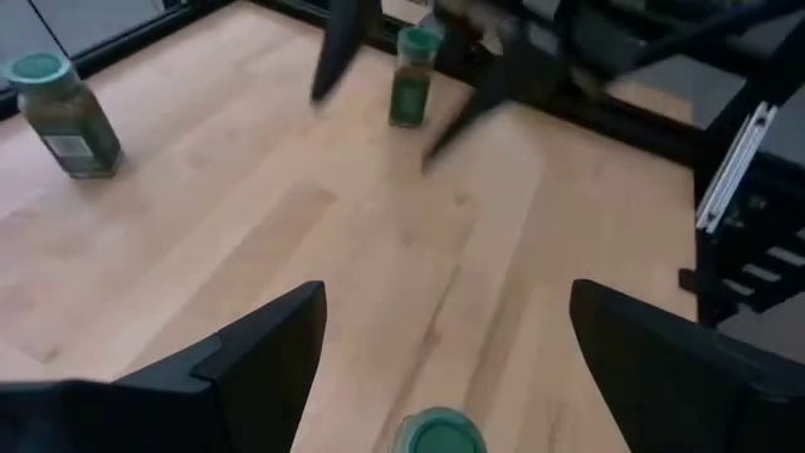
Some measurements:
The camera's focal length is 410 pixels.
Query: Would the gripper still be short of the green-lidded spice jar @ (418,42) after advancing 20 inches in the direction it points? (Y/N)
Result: N
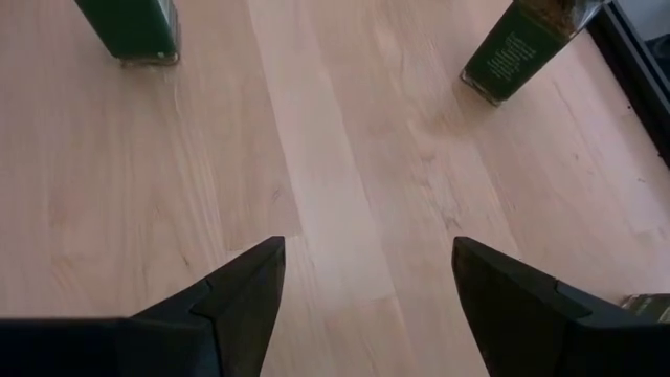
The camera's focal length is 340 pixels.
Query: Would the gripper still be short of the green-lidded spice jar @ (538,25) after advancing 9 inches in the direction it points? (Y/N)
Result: N
